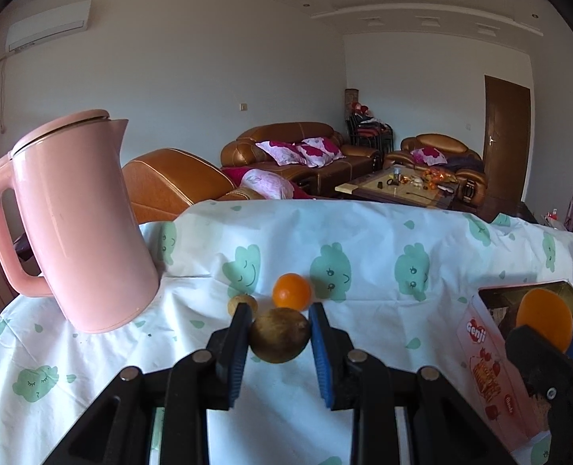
Check whether the surface at [288, 41] lies at a greater depth than the surface at [324, 220]. Reply YES or NO.
Answer:
YES
From where the camera stands, is the surface at [356, 193] or the surface at [265, 265] closer?
Answer:
surface at [265, 265]
What is the depth value of the surface at [273, 453], in centimeters? Digits only.
Answer:
10.3
Compare the depth of the surface at [241, 259] and the surface at [199, 69]. Which is farther?
Answer:
surface at [199, 69]
Checking: how far is the surface at [288, 41] from the surface at [324, 220], in centimeters? Digits only.
Answer:
369.2
Determine the distance from the surface at [273, 453] to the surface at [241, 259]. In centimeters, please. Digits only.
Answer:
19.9
